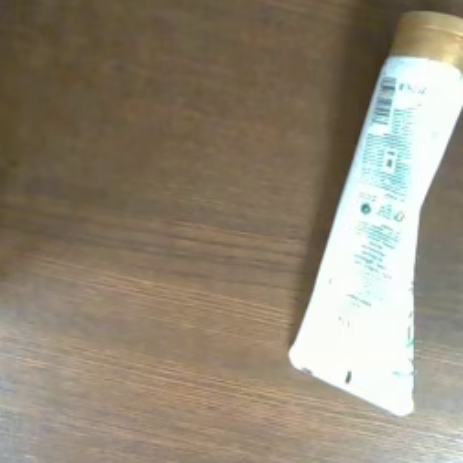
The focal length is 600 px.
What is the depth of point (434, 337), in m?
0.357
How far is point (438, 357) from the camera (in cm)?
35.7
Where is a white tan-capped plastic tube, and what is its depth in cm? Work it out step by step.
Location: (355, 337)
Edges: (349, 390), (420, 13)
Size in pixels = sqrt((420 - 349)**2 + (390 - 13)**2) = 384 px
Actual size ~ 21.0 cm
Depth = focal length * actual size / size in pixels = 600 * 21.0 / 384 = 32.8 cm
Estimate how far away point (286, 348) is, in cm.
35.5
